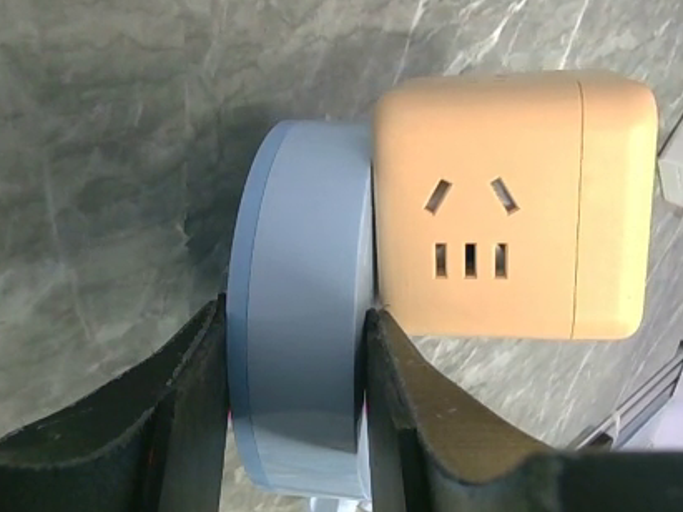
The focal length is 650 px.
From the lens, the orange plug at (514, 206) is about 134 mm away.
In this photo, of the blue socket at (298, 290) and point (25, 354), the one closer to the camera is the blue socket at (298, 290).
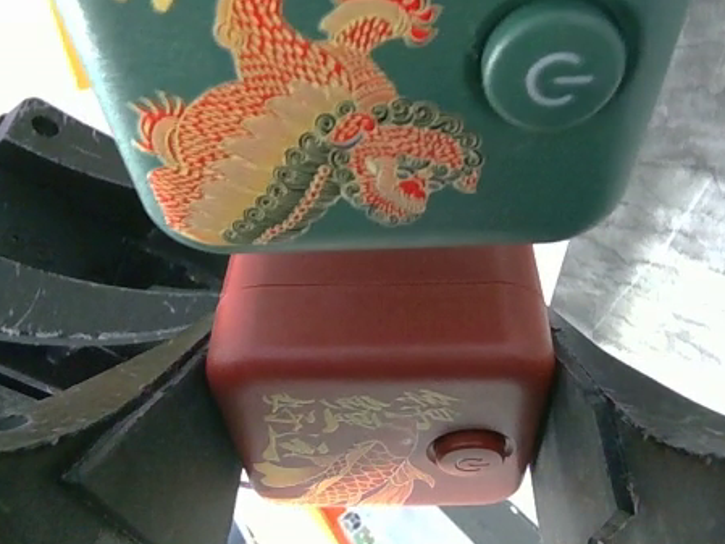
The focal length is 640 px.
From the lens, point (582, 325) is about 243 mm away.
In this photo, of the green cube at (368, 36) and the red cube at (380, 393), the one closer to the camera is the green cube.
